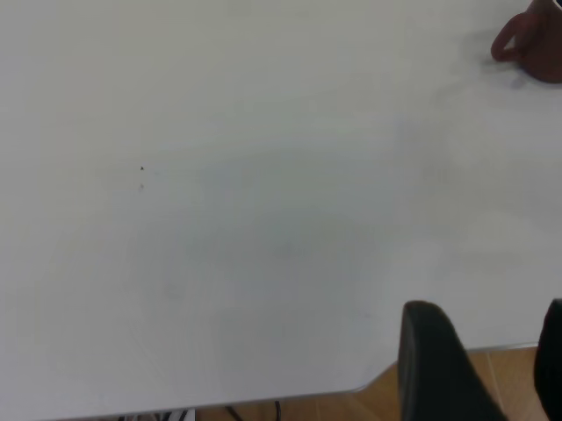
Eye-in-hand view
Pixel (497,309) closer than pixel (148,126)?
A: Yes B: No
A: Yes

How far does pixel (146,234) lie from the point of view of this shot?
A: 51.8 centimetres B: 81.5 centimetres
A: 51.8 centimetres

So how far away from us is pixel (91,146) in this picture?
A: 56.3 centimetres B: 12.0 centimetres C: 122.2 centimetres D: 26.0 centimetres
A: 56.3 centimetres

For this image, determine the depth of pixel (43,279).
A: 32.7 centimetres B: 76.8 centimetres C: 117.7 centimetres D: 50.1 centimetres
D: 50.1 centimetres

